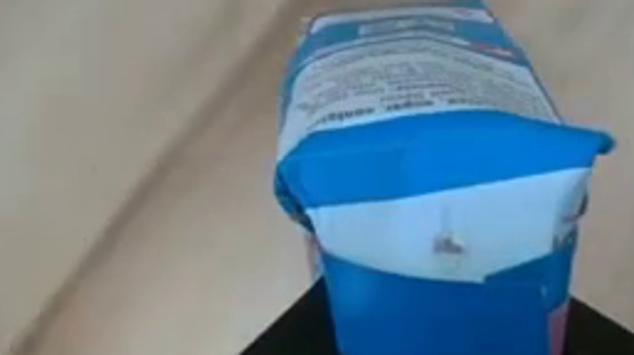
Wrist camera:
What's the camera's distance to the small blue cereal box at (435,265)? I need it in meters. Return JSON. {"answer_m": 0.073}
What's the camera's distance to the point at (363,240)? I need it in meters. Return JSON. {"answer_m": 0.074}
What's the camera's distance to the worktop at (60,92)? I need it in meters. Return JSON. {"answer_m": 0.216}
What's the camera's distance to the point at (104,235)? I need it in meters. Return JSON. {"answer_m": 0.228}
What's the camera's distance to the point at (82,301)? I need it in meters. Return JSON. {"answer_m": 0.235}
